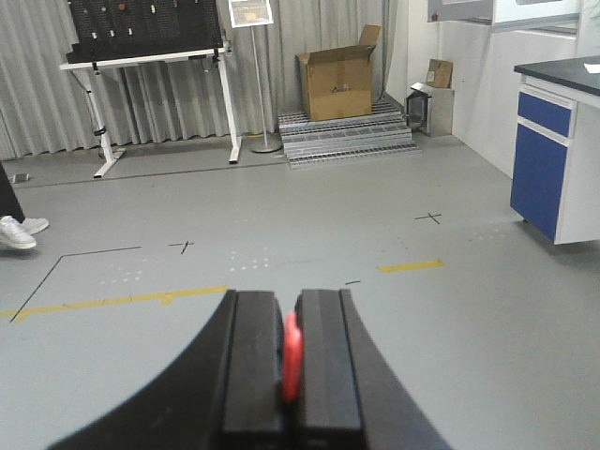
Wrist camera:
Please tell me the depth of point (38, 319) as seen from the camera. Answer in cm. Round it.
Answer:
190 cm
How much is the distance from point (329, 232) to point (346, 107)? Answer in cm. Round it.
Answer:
149 cm
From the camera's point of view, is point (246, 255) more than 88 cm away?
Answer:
yes
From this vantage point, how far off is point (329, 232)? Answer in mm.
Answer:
2317 mm
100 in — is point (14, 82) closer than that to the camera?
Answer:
no
